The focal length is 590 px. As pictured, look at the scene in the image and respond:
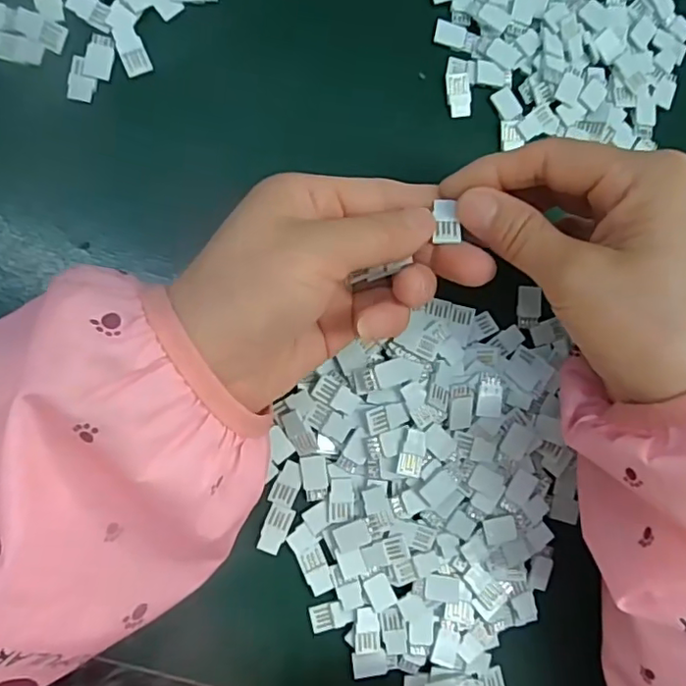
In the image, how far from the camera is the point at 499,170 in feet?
0.767

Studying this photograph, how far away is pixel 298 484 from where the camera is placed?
26.8cm

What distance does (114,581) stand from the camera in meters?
0.207

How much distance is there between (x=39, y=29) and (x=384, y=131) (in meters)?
0.164

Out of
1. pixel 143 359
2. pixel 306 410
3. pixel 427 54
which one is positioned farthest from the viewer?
pixel 427 54

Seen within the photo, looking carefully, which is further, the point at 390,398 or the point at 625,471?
the point at 390,398

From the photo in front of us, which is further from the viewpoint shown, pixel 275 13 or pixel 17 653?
pixel 275 13

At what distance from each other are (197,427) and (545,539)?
0.181 meters

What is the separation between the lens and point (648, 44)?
0.307 meters

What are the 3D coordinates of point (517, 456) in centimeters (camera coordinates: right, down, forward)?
(8.1, 5.3, 27.4)

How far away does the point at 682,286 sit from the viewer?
19.3cm

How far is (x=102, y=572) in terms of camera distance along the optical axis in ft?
0.667

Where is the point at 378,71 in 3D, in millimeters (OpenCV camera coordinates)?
(18, -137, 297)

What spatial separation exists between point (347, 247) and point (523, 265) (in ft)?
0.232

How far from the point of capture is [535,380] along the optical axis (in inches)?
11.03

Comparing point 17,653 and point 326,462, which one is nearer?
point 17,653

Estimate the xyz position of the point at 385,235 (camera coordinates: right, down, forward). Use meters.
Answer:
(0.016, -0.040, 0.221)

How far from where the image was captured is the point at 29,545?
0.175 m

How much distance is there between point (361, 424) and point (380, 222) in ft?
0.303

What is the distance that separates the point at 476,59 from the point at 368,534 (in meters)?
0.236

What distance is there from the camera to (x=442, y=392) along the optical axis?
0.267 meters

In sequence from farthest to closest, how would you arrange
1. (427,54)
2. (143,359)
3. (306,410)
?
1. (427,54)
2. (306,410)
3. (143,359)

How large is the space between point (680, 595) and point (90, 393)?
209mm
